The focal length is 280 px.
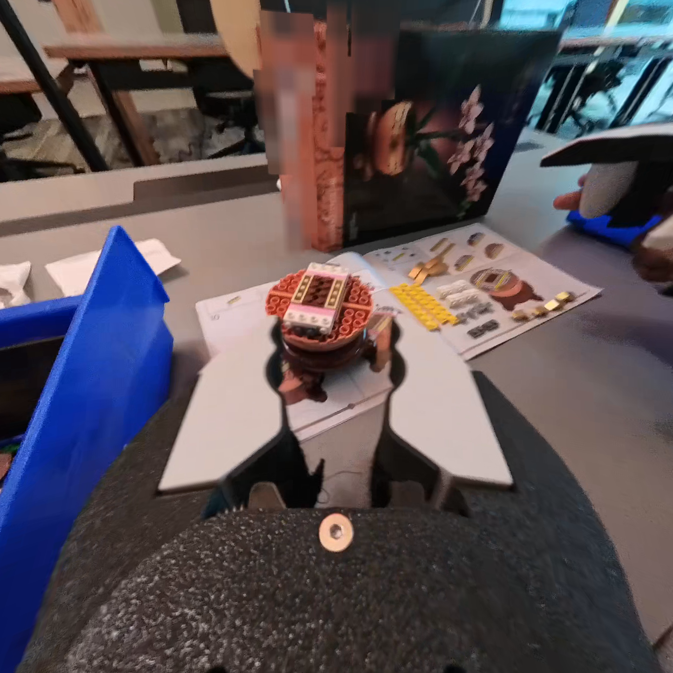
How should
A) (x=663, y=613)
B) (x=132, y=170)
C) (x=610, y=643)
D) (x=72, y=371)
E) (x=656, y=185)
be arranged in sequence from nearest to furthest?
(x=610, y=643) < (x=72, y=371) < (x=663, y=613) < (x=656, y=185) < (x=132, y=170)

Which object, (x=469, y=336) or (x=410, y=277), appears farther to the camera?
(x=410, y=277)

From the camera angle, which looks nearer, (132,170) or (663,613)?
(663,613)

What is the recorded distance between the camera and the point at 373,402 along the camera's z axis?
0.22 m

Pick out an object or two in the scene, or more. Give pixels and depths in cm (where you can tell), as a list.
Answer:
- pot model (318, 306): 19.3 cm
- open instruction booklet (473, 291): 28.9 cm
- grey table (546, 382): 23.1 cm
- box (437, 145): 30.8 cm
- windows (600, 21)

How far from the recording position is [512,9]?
3.40m

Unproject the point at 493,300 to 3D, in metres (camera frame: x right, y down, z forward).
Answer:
(0.164, -0.037, 0.296)

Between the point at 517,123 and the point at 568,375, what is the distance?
0.30 meters

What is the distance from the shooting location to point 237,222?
1.293ft

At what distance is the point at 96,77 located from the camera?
4.130 feet

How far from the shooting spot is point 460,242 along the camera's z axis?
1.217 feet

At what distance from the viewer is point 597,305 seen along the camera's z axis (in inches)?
11.56

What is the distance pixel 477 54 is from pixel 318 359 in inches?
12.44

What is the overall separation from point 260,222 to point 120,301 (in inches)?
10.97

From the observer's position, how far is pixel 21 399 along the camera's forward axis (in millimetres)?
168

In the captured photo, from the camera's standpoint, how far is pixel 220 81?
4.432ft

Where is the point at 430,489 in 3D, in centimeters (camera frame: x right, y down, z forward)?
(2.2, 3.6, 6.6)

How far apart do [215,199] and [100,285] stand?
0.36m
